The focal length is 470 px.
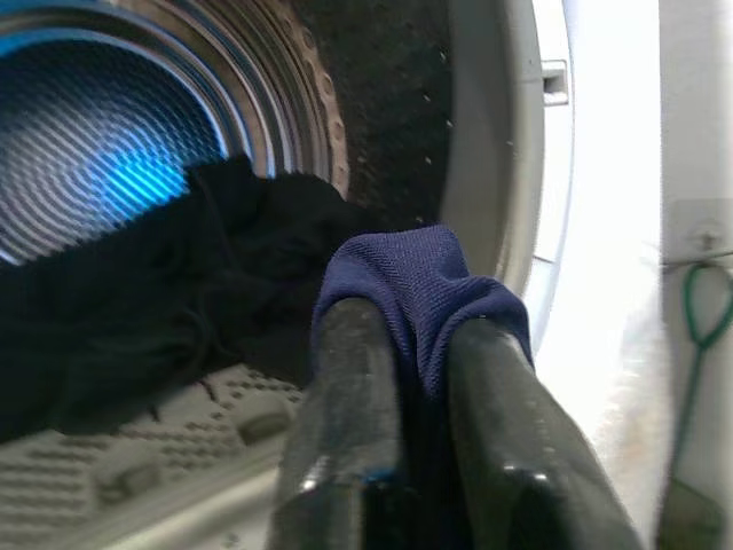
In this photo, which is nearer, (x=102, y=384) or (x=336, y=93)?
(x=102, y=384)

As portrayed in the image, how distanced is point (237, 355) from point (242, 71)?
0.56 metres

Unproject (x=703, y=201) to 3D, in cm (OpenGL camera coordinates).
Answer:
(28.7, 6.3, -39.6)

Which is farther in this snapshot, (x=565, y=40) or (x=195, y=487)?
(x=565, y=40)

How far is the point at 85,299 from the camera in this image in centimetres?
22.8

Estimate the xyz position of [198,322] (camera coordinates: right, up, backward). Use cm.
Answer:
(-8.4, -2.3, -22.7)

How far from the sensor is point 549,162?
0.24m

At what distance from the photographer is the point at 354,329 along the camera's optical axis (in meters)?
0.07

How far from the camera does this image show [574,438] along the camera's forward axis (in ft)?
0.19

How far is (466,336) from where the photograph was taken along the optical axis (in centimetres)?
7.2

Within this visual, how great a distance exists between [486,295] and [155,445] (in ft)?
0.60

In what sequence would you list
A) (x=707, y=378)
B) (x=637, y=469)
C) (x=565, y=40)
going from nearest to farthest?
(x=565, y=40), (x=637, y=469), (x=707, y=378)

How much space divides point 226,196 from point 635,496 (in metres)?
0.32

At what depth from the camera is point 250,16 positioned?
61.8 cm

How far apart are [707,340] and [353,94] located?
463mm

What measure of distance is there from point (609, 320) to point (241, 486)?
0.20 meters

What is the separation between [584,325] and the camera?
0.813 feet

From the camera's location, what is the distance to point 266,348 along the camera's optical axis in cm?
23.2

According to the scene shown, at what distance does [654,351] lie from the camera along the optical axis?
28.4 centimetres

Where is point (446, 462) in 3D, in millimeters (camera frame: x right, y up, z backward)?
(11, -28, -68)

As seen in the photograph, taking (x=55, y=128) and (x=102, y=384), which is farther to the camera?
(x=55, y=128)

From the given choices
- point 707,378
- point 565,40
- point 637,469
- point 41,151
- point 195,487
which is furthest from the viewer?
point 41,151

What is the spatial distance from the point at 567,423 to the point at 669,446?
329 mm
